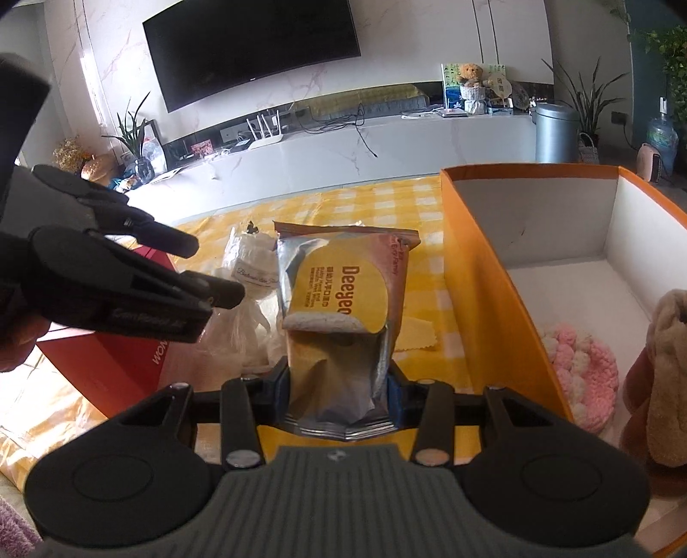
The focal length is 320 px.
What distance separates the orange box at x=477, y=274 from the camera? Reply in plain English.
The camera is 19.4 cm from the orange box at x=477, y=274.
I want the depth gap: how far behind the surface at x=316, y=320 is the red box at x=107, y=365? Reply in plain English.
The red box at x=107, y=365 is 7.6 cm farther back.
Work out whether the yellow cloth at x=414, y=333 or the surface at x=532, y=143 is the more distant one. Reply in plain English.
I'd go with the surface at x=532, y=143.
